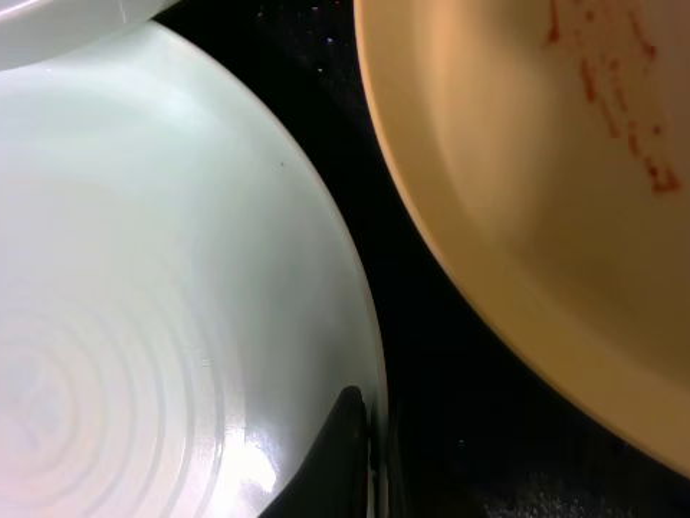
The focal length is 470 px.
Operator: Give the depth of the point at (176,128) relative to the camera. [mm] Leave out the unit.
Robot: 109
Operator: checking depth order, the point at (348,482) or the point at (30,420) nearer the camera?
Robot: point at (348,482)
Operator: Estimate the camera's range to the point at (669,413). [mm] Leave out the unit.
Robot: 73
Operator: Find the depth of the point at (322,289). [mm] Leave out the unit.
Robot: 99
